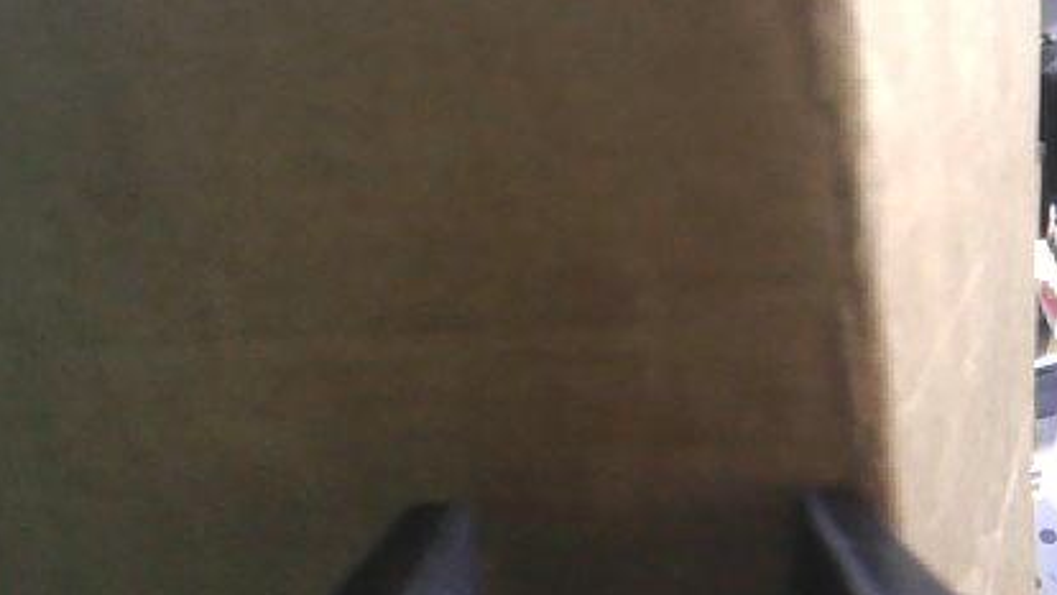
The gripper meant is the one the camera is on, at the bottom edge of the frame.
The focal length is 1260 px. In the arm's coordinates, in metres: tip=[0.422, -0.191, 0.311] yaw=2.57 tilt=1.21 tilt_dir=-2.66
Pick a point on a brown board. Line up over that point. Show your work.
Brown board: pixel (376, 169)
Spot straight below the gripper: (639, 587)
Error right in the image: about -0.037 m
Error up in the image: about 0.028 m
Image right, in the arm's axes = (cos(yaw), sin(yaw)) = (cos(2.57), sin(2.57)) = (-0.841, 0.541)
Image up, in the arm's axes = (-sin(yaw), cos(yaw)) = (-0.541, -0.841)
Move = error right * image right + error up * image up = -0.037 * (-0.841, 0.541) + 0.028 * (-0.541, -0.841) = (0.016, -0.044) m
Target = tip + move = (0.422, -0.191) + (0.016, -0.044) = (0.438, -0.235) m
Length of the move = sqrt(0.016^2 + (-0.044)^2) = 0.047 m
Lined up already (within 0.02 m)? 0.047 >= 0.02, so no
